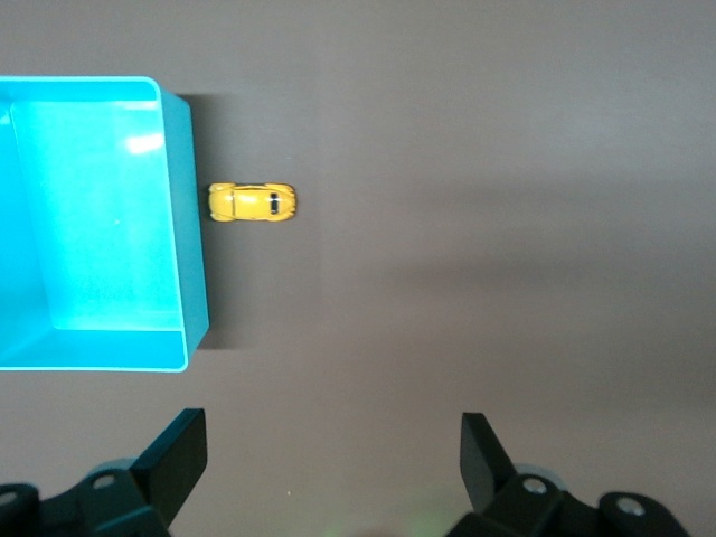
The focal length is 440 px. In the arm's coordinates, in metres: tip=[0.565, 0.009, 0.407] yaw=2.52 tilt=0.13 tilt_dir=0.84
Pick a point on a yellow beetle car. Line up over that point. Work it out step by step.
Yellow beetle car: at (270, 201)
Spot straight below the gripper: (357, 252)
Offset right in the image ~ -0.104 m
Offset up in the image ~ 0.070 m
Image right, in the arm's axes = (cos(yaw), sin(yaw)) = (cos(2.52), sin(2.52)) = (-0.813, 0.582)
Image up, in the arm's axes = (-sin(yaw), cos(yaw)) = (-0.582, -0.813)
Move = offset right * image right + offset up * image up = -0.104 * (-0.813, 0.582) + 0.070 * (-0.582, -0.813) = (0.044, -0.117) m
Target = tip + move = (0.565, 0.009) + (0.044, -0.117) = (0.609, -0.108) m
Distance to move = sqrt(0.044**2 + (-0.117)**2) = 0.125 m
Lined up to begin with (within 0.02 m)? 0.125 >= 0.02, so no
